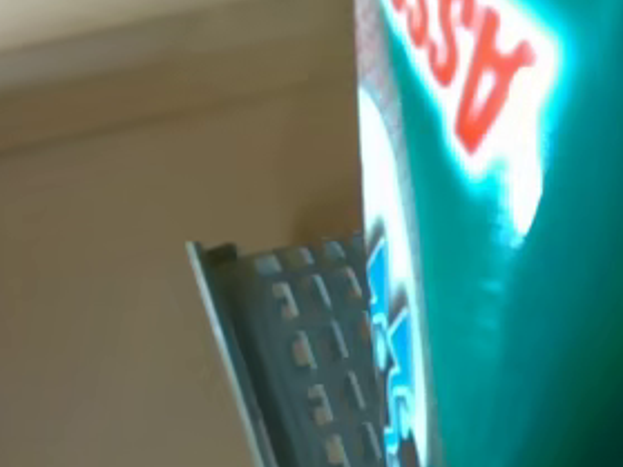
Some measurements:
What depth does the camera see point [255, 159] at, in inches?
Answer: 36.0
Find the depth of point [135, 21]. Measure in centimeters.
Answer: 84.4
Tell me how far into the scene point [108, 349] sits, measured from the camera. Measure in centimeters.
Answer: 88.9
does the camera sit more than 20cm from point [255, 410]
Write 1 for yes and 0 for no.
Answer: 1
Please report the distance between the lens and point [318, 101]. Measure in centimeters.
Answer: 92.5
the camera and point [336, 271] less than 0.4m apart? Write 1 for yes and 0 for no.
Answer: 0
